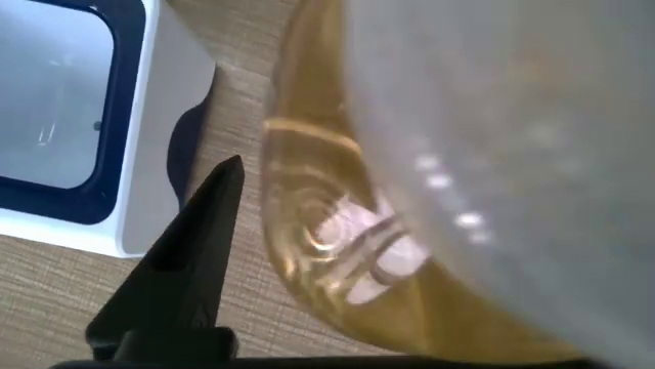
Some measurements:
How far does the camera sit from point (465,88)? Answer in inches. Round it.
7 in
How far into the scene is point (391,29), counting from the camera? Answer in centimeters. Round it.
18 cm
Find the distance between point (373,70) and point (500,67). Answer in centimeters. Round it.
6 cm
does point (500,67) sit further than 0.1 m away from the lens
Yes
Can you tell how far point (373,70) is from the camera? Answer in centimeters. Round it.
17 cm
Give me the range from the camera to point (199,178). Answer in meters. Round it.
0.18 m
